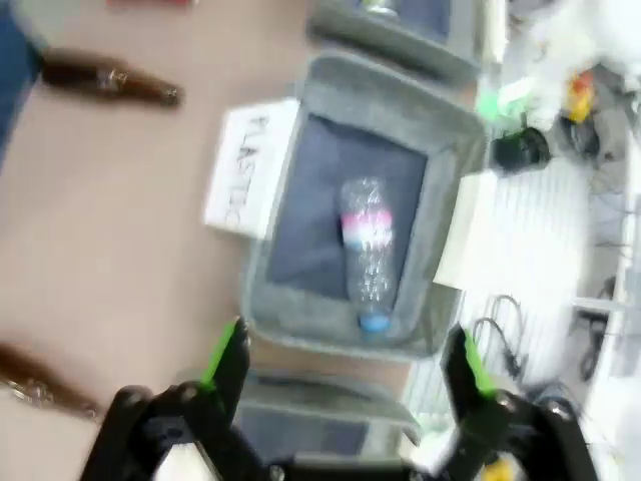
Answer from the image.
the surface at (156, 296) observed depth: 13.8 inches
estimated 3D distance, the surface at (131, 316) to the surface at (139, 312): 0.4 inches
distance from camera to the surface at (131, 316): 13.5 inches
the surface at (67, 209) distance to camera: 12.9 inches
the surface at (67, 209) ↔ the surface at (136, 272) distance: 4.1 inches
